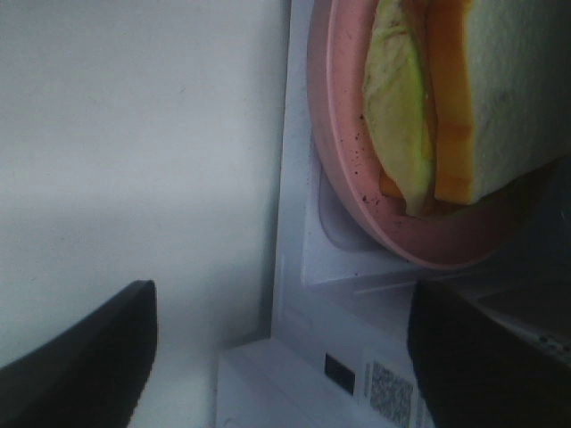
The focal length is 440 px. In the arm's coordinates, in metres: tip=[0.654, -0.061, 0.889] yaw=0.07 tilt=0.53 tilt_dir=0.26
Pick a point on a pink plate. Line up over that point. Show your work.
Pink plate: at (452, 241)
Going straight down, the gripper lands at: (144, 191)
Offset right in the picture ≈ 0.162 m
Offset up in the picture ≈ -0.034 m
Picture right, in the arm's axes = (cos(yaw), sin(yaw)) = (cos(0.07), sin(0.07)) = (0.998, 0.070)
Picture up, in the arm's axes = (-sin(yaw), cos(yaw)) = (-0.070, 0.998)
Move = offset right × picture right + offset up × picture up = 0.162 × (0.998, 0.070) + (-0.034) × (-0.070, 0.998) = (0.164, -0.023) m
Goal = tip + move = (0.654, -0.061) + (0.164, -0.023) = (0.818, -0.084) m
Distance to move = √(0.164² + (-0.023)²) = 0.166 m
Lined up before moving (within 0.02 m)? 0.166 ≥ 0.02, so no
